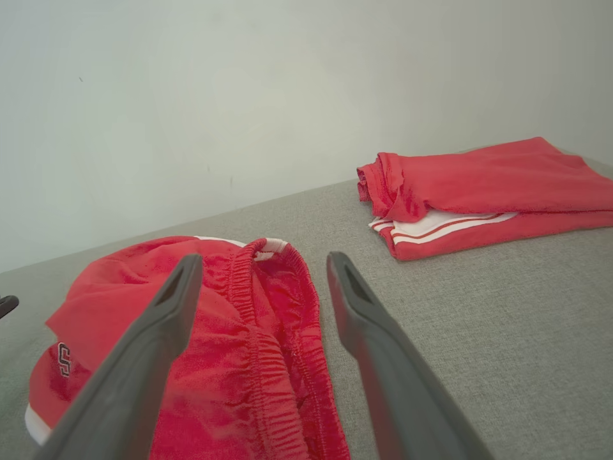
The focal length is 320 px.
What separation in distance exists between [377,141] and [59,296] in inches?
21.73

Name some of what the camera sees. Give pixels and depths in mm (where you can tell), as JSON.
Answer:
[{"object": "shorts", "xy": [249, 358]}, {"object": "folded garment", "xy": [499, 192], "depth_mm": 289}]

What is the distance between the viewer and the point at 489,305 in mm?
215

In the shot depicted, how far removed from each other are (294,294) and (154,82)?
1.608ft

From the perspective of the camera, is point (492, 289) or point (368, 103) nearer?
point (492, 289)

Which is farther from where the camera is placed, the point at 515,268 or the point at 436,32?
the point at 436,32

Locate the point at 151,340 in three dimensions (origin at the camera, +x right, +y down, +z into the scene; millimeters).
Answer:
(-37, 26, 70)

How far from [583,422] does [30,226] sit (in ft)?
2.850

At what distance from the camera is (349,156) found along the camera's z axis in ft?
1.995

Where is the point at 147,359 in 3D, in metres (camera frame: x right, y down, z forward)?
(-0.036, 0.029, 0.066)

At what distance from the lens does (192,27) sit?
0.504 meters

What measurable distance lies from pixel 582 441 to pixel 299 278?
0.584 ft

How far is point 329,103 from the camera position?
568mm

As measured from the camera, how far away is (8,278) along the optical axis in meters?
0.433

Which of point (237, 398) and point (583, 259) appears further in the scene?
point (583, 259)

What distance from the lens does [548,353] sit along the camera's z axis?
0.180 m

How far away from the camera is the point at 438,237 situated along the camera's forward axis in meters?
0.267

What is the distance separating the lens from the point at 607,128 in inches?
24.27
